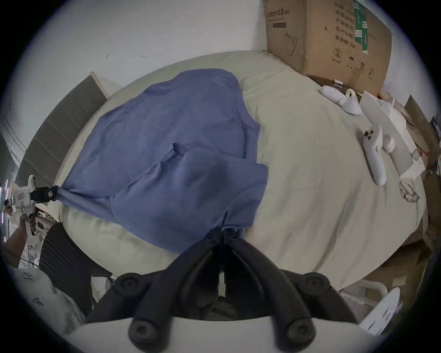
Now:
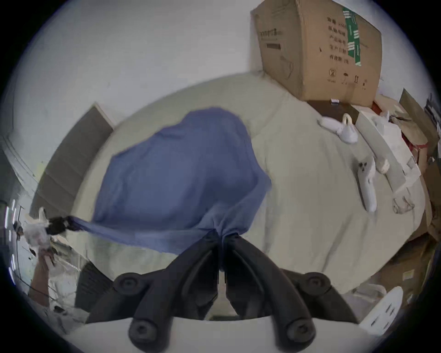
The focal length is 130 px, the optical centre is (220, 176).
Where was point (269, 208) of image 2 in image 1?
[256, 154]
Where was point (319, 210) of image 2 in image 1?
[322, 167]
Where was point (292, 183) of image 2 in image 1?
[287, 133]
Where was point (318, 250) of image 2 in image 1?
[323, 220]
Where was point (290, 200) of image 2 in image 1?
[285, 150]
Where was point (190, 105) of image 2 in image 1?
[186, 70]
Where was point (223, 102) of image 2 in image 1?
[220, 67]
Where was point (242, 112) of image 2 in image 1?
[237, 74]
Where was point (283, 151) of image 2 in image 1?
[278, 105]
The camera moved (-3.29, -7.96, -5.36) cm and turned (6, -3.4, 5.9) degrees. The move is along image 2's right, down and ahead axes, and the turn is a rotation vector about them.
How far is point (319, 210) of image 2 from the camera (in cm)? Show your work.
Match in image 1: (322, 167)
Lens distortion: too large to triangulate
Depth by eye ~ 20.4 cm
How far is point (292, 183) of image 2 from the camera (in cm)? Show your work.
Match in image 1: (287, 133)
Lens distortion: too large to triangulate
Depth by eye ~ 25.0 cm
